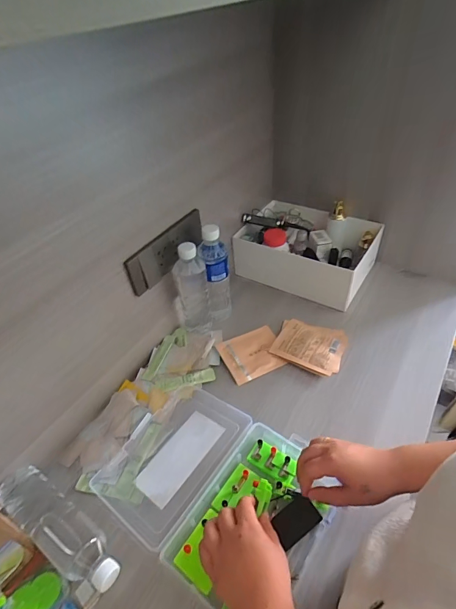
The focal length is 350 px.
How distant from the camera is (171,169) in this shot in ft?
2.093

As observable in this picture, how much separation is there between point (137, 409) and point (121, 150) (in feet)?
1.367

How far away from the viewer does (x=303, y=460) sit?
1.528ft

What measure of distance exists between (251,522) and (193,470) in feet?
0.488

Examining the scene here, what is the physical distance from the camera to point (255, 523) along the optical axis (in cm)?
40.4

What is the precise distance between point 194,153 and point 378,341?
1.705ft

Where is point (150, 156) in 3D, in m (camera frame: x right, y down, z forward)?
(-0.125, -0.238, 0.563)

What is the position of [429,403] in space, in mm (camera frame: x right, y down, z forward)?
(377, 186, 656)

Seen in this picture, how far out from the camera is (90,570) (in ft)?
1.431

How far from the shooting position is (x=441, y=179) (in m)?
0.940

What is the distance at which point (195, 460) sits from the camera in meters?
0.540

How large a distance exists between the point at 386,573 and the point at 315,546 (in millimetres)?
199

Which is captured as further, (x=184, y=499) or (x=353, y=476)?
(x=184, y=499)

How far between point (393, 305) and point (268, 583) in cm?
59.0

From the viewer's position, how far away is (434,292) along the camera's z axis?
79.0cm

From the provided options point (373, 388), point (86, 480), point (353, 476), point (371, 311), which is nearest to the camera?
point (353, 476)

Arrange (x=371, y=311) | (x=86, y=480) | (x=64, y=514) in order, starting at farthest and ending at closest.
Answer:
(x=371, y=311)
(x=86, y=480)
(x=64, y=514)

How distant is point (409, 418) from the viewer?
0.657 metres

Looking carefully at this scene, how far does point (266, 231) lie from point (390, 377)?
399 mm

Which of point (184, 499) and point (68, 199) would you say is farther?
point (184, 499)

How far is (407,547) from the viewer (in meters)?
0.267

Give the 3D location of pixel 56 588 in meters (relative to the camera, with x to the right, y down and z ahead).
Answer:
(-0.220, 0.364, 0.440)

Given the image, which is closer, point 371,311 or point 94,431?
point 94,431
